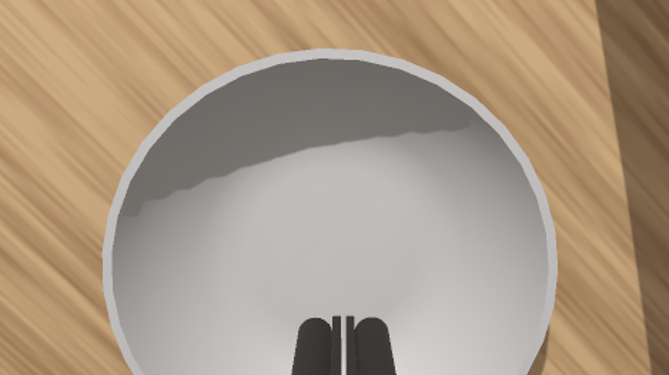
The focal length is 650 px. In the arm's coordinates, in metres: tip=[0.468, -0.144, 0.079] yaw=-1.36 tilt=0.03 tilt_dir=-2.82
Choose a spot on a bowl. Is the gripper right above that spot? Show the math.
Bowl: pixel (324, 235)
Spot straight below the gripper: (341, 216)
Offset right in the picture ~ -0.006 m
Offset up in the picture ~ -0.008 m
Picture right, in the arm's axes = (cos(yaw), sin(yaw)) = (cos(-1.36), sin(-1.36)) = (0.209, -0.978)
Picture up, in the arm's axes = (-sin(yaw), cos(yaw)) = (0.978, 0.209)
Move = offset right * picture right + offset up * picture up = -0.006 * (0.209, -0.978) + (-0.008) * (0.978, 0.209) = (-0.009, 0.004) m
New position = tip + move = (0.468, -0.144) + (-0.009, 0.004) = (0.459, -0.140) m
Length of the move = sqrt((-0.009)**2 + 0.004**2) = 0.010 m
Lined up (within 0.02 m)? 0.010 < 0.02, so yes
